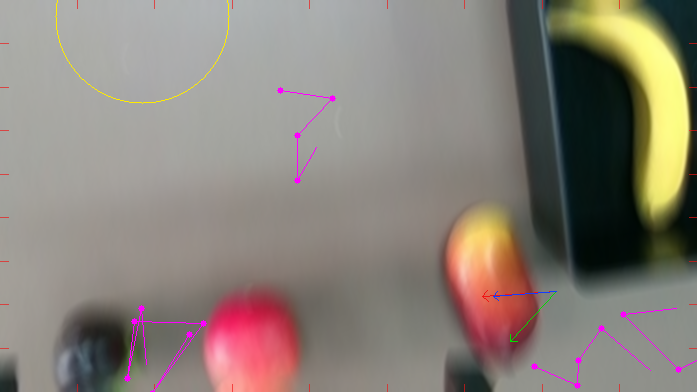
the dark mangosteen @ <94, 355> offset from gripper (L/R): left 5 inches
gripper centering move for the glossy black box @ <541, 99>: right 8 inches, up 1 inch
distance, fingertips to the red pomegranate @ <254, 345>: 16 inches
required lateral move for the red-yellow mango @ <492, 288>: right
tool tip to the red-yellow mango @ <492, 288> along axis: 15 inches
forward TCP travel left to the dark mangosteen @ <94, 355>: 15 inches
